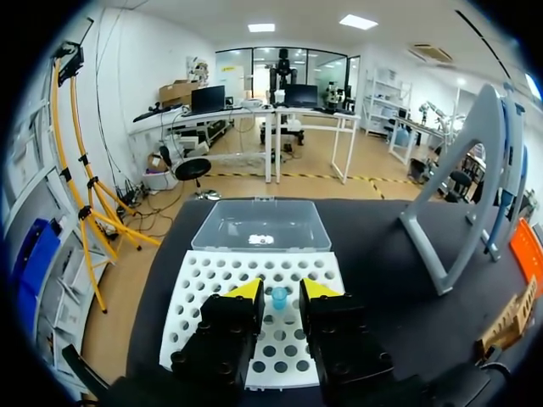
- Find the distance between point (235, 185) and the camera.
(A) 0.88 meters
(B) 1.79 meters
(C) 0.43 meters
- (B)
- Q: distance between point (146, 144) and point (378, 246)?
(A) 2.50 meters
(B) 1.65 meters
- (A)
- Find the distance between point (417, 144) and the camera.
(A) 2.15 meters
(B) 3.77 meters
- (B)
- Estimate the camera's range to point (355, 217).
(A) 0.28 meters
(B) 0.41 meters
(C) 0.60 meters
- (A)
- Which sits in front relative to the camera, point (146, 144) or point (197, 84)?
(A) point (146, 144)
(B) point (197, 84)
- (A)
